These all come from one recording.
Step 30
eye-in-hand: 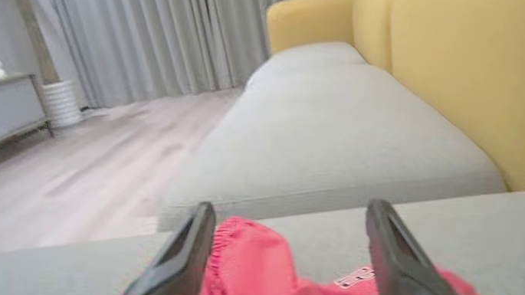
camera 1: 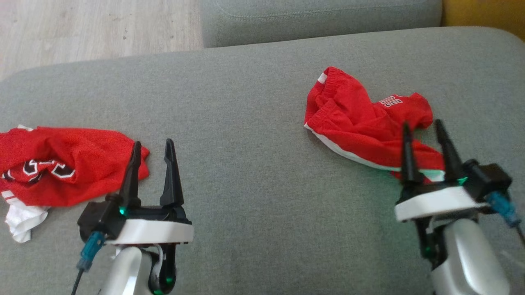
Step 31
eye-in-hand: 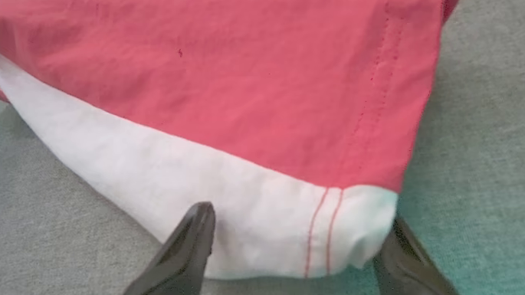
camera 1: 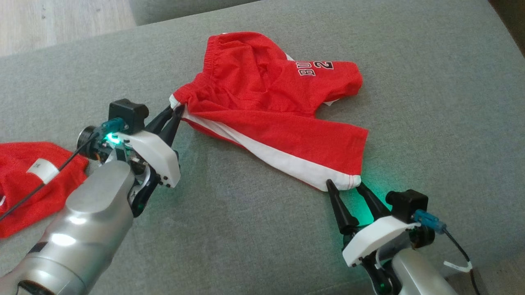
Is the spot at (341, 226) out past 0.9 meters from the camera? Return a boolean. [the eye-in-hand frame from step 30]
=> False
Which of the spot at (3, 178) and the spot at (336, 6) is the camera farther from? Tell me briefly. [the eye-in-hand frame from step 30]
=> I think the spot at (336, 6).
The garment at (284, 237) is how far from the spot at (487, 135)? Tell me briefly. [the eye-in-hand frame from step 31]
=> My estimate is 0.07 meters.
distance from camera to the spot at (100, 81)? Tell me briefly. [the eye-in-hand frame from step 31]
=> Depth: 0.16 meters.
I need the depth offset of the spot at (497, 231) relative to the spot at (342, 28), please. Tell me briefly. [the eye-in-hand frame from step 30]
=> Roughly -2.30 meters.
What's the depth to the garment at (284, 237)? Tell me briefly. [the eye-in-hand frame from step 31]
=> The depth is 0.10 meters.
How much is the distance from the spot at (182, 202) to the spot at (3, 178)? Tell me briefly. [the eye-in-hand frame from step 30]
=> It comes to 2.02 meters.
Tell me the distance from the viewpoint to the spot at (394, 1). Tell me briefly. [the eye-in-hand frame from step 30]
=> Close to 1.37 meters.
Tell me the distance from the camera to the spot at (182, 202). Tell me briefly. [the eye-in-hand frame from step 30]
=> The camera is 0.60 meters from the spot at (182, 202).
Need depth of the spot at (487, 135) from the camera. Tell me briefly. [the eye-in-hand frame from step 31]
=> It's roughly 0.11 meters from the lens.
